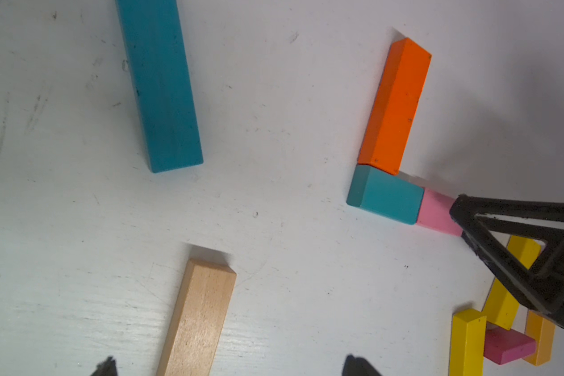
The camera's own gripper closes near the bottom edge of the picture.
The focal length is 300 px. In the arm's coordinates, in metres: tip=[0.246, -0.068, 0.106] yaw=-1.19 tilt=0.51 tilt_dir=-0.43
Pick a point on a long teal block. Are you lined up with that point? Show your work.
Long teal block: pixel (148, 11)
Spot straight below the gripper: (180, 275)
Error right in the image ≈ -0.014 m
Error up in the image ≈ 0.133 m
Image right, in the arm's axes = (cos(yaw), sin(yaw)) = (cos(-1.19), sin(-1.19)) = (0.372, -0.928)
Image up, in the arm's axes = (-sin(yaw), cos(yaw)) = (0.928, 0.372)
Move = error right × image right + error up × image up = -0.014 × (0.372, -0.928) + 0.133 × (0.928, 0.372) = (0.118, 0.062) m
Target = tip + move = (0.246, -0.068) + (0.118, 0.062) = (0.364, -0.006) m
Length of the move = √(0.118² + 0.062²) = 0.133 m
Lined up (within 0.02 m)? 0.133 ≥ 0.02, so no
